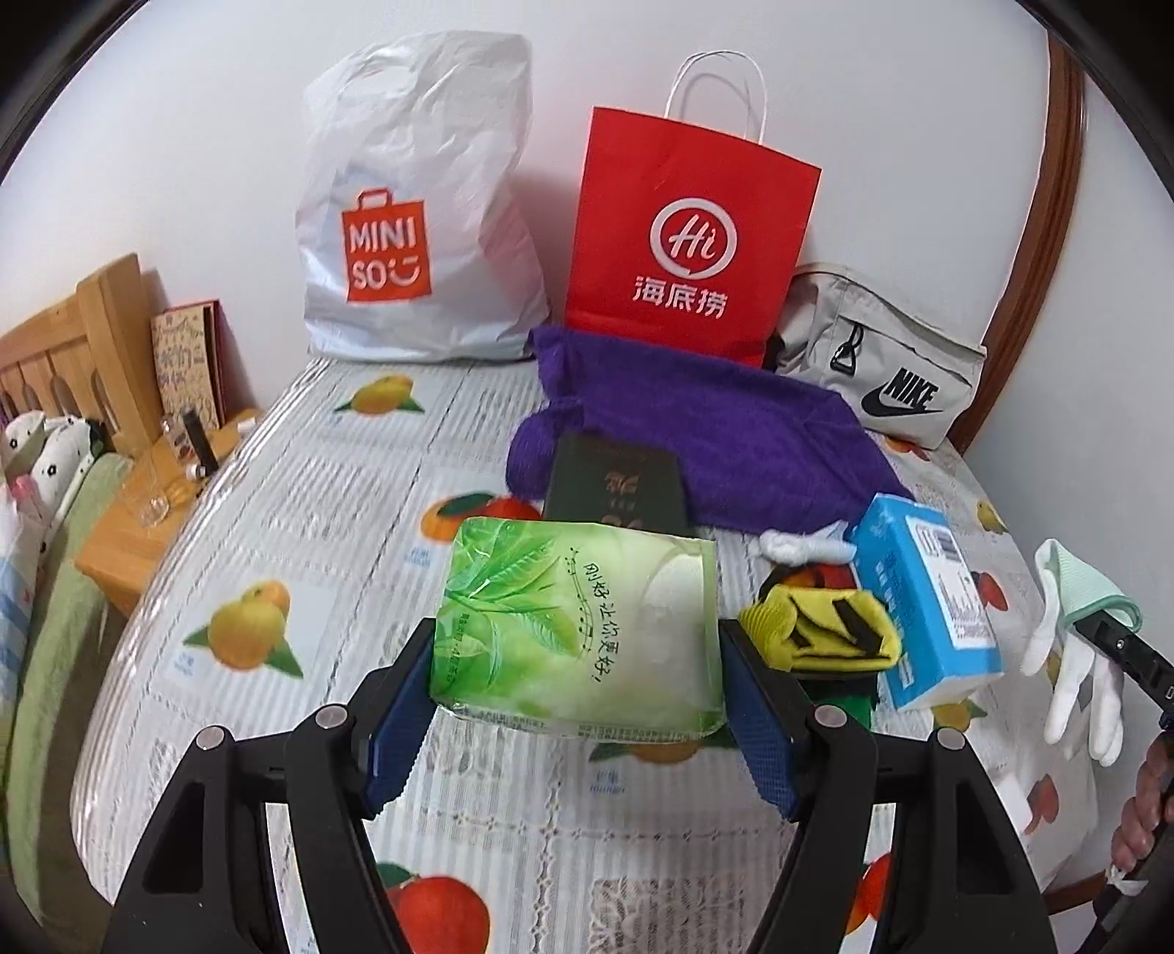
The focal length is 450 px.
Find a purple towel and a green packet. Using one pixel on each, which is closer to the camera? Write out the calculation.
Purple towel: pixel (772, 452), depth ~ 40.3 cm
Green packet: pixel (585, 630), depth ~ 10.5 cm
Compare the depths: 10.5 < 40.3
Closer: green packet
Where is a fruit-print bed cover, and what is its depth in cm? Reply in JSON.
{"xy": [299, 574], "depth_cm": 24.2}
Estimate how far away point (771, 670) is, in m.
0.09
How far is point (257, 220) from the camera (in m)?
0.41
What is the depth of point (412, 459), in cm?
32.7
